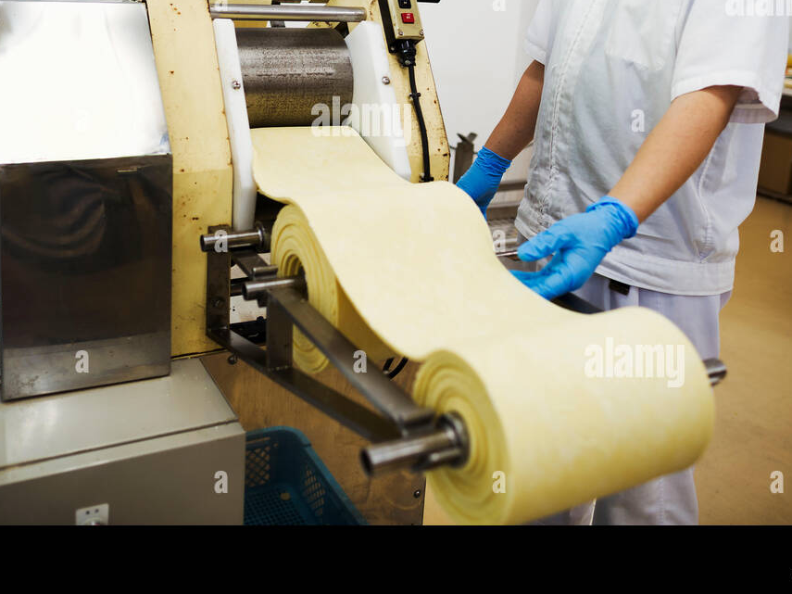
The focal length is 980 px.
What's the range from the camera to the black cable (meters)? Round it.
Answer:
about 1.7m
Estimate the camera's range to the point at (756, 7). Use meters. Round it.
Answer:
about 1.5m
Depth comparison between the point at (206, 451) and the point at (198, 68): which is farther?
Answer:
the point at (198, 68)
